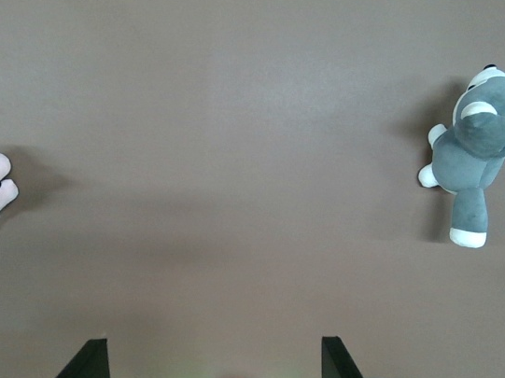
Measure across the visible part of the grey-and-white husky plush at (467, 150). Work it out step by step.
Real size ≈ 12.4 cm
Opposite edges: (429, 132), (500, 166)
Apparent size = √((500 - 429)² + (166 - 132)²) = 79 px
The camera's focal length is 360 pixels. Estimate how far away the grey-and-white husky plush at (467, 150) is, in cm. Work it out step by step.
Depth = focal length · real size / apparent size = 360 · 12.4 / 79 = 56.5 cm
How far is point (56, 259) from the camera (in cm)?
70.2
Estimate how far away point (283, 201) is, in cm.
67.2
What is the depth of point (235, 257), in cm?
69.5
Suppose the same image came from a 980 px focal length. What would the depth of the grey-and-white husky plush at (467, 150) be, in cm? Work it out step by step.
Depth = focal length · real size / apparent size = 980 · 12.4 / 79 = 153.8 cm
